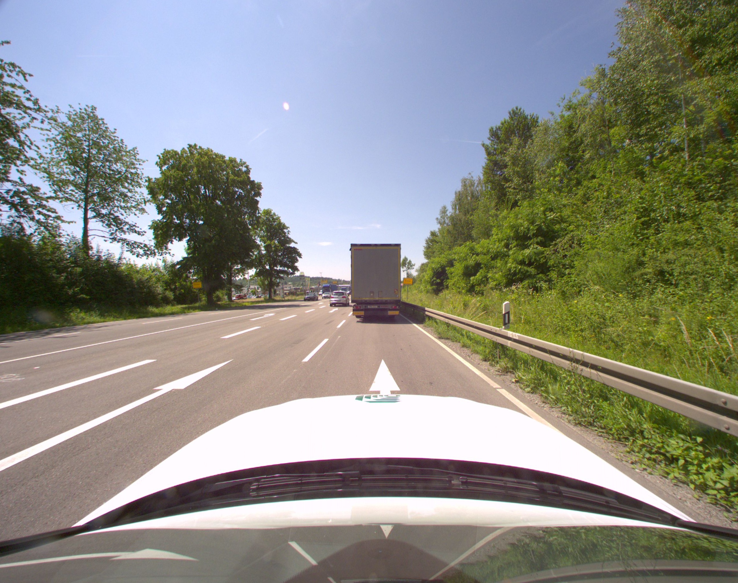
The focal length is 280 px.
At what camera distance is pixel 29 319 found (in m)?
15.6

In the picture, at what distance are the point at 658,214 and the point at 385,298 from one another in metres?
10.4

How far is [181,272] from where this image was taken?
28826 mm

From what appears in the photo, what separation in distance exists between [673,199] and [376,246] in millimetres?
10775

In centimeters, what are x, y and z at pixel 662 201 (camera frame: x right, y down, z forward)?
(910, -276, 870)

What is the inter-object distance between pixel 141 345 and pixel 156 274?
2951 centimetres

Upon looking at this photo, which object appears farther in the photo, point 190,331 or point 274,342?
point 190,331

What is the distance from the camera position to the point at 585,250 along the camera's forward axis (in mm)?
11512

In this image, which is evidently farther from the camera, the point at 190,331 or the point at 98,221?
the point at 98,221

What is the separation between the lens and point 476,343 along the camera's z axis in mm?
7475

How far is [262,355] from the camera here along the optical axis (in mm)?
6837

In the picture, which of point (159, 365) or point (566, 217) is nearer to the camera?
point (159, 365)

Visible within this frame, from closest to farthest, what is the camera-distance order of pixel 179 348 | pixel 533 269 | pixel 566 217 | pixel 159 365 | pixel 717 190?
pixel 159 365 → pixel 179 348 → pixel 717 190 → pixel 533 269 → pixel 566 217

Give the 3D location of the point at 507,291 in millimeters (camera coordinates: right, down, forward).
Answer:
(7068, 111, 14597)

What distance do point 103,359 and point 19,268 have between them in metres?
18.4

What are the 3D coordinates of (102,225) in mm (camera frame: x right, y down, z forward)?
(-23636, -5542, 24037)

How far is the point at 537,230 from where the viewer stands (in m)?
13.0

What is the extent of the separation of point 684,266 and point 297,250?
55.4m

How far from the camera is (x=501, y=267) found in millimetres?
15856

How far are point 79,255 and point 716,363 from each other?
31905mm

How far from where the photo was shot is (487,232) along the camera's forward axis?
22.4 m

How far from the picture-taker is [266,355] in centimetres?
690

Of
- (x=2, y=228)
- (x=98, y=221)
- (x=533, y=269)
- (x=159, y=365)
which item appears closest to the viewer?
(x=159, y=365)
